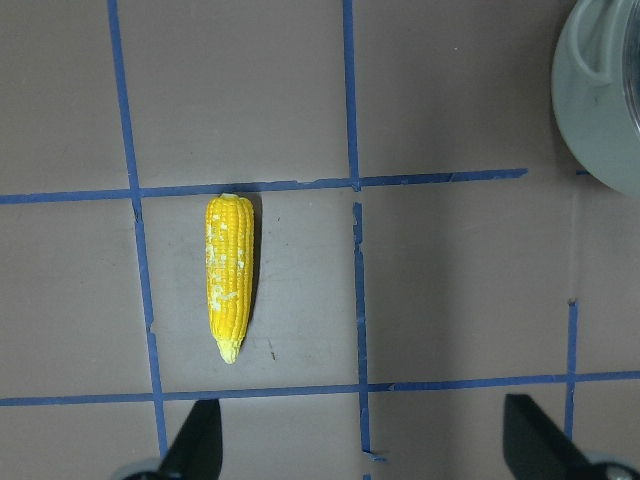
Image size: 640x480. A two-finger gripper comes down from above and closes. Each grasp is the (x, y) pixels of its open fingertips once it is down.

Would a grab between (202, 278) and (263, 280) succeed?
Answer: Yes

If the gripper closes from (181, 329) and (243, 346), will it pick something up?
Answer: No

